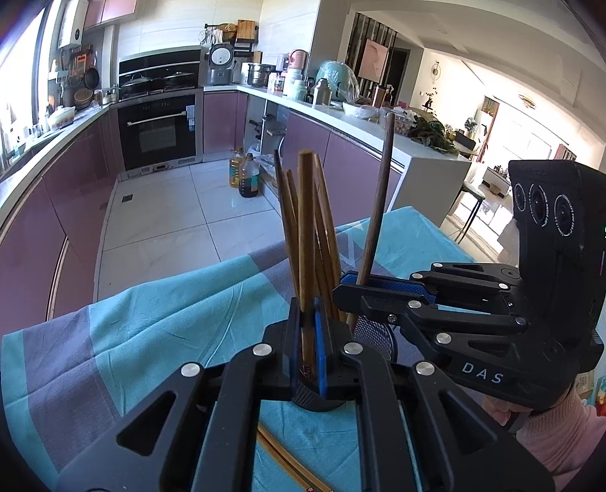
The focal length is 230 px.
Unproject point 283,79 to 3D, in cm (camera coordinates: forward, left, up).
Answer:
(140.3, 16.0, 122.0)

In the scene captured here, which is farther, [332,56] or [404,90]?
[404,90]

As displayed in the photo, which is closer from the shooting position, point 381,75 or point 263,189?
point 263,189

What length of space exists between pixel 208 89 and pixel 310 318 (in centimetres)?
218.4

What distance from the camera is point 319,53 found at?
1261 millimetres

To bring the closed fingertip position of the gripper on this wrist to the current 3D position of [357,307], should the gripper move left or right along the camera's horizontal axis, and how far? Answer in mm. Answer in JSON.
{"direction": "right", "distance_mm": 30}

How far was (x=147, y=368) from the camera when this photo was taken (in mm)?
179

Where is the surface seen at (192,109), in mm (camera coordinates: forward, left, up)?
(1632, 993, 1192)

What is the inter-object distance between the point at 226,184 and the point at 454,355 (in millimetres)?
1957

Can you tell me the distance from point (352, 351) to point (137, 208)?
187.8cm

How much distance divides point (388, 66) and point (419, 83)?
77.7 cm

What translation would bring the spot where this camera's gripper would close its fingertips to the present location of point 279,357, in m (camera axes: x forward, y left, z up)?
(-0.053, 0.009, -0.006)

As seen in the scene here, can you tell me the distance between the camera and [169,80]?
1418 mm

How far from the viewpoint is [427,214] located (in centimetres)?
92.7

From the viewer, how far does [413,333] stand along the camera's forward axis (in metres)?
0.096

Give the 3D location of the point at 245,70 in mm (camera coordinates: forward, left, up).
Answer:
(1699, 566, 1643)

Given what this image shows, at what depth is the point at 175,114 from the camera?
1.573 m

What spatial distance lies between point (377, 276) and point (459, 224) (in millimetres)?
3241

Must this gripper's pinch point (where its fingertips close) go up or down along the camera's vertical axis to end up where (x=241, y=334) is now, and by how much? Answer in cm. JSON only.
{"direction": "down", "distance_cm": 6.5}

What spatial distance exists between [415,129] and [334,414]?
40.15 inches

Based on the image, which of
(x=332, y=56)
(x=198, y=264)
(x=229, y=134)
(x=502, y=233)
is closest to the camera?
(x=198, y=264)

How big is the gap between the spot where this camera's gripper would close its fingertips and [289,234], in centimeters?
5.0

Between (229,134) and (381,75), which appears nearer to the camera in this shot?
(229,134)

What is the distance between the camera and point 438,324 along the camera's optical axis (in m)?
0.090

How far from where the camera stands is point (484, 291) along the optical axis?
112mm

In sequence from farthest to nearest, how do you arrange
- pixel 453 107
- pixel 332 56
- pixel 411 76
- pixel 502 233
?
pixel 453 107 > pixel 411 76 > pixel 502 233 > pixel 332 56

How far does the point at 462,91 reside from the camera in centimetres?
349.7
